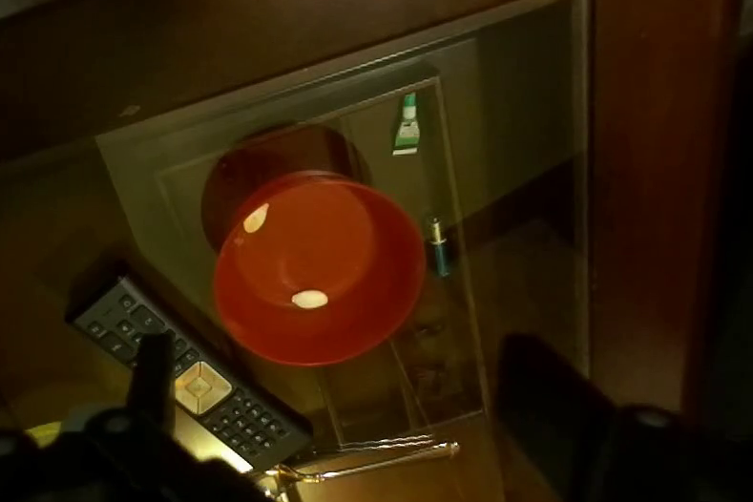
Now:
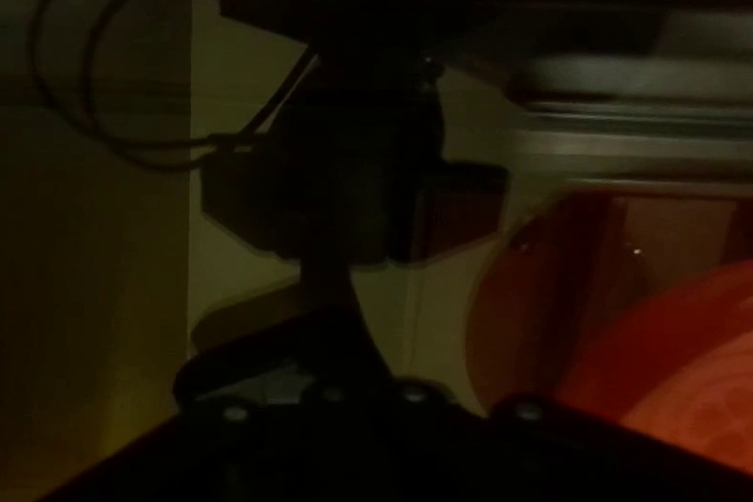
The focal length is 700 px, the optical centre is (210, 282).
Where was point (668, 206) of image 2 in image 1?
[279, 140]
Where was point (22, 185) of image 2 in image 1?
out of view
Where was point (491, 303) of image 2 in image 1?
[221, 216]
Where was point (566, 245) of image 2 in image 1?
[241, 176]
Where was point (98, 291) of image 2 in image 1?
[28, 282]
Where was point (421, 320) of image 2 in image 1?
[192, 236]
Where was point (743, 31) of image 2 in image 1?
[219, 102]
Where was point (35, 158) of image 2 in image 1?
out of view
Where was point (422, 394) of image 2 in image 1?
on the gripper
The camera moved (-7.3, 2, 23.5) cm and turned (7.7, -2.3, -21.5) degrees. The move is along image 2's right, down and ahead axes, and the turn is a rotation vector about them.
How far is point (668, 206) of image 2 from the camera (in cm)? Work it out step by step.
Same point in image 1: (279, 140)
Lens distortion: small
Without the rotation = (279, 140) rotated by (-7.7, 2.3, 21.5) degrees = (335, 273)
Shift in x = 335 − 668 = -333 px
Pixels from centre = 335 − 210 = 125 px
Depth = (focal length × move right − pixels from centre × move ahead) ÷ shift = (700 × (-7.3) − 125 × 23.5) ÷ (-333) = (-5110 − 2937.5) ÷ (-333) = -8047.5 ÷ (-333) = 24.2 cm
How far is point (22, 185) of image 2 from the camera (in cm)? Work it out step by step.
Same point in image 1: out of view, so can't triangulate
Depth ≈ 28.9 cm
